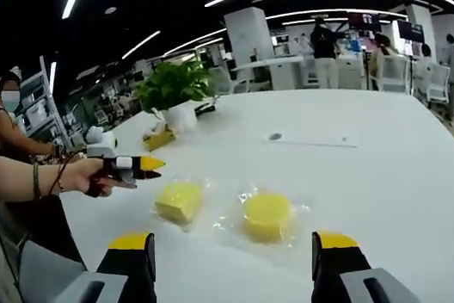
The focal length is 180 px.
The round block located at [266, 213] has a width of 7.3 centimeters.
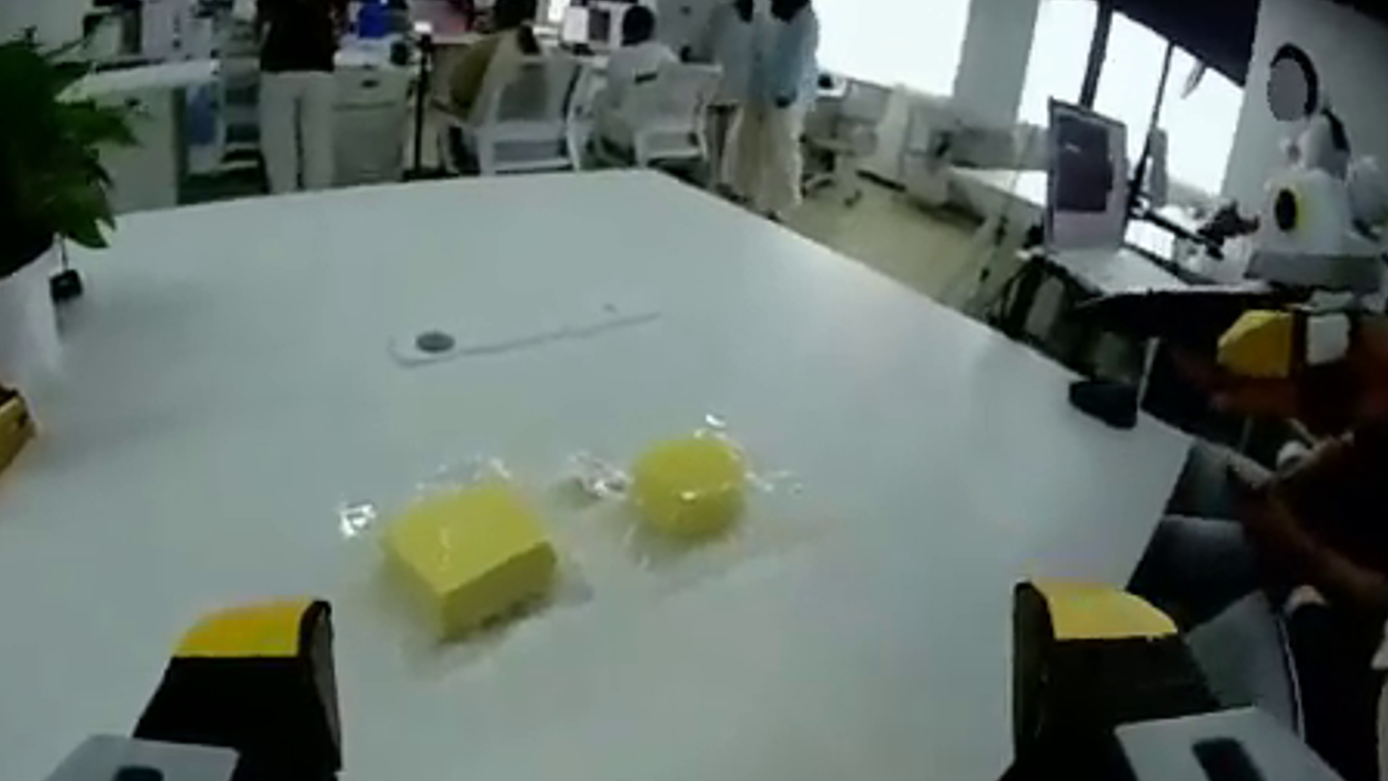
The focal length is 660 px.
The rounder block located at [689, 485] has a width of 8.1 centimeters.
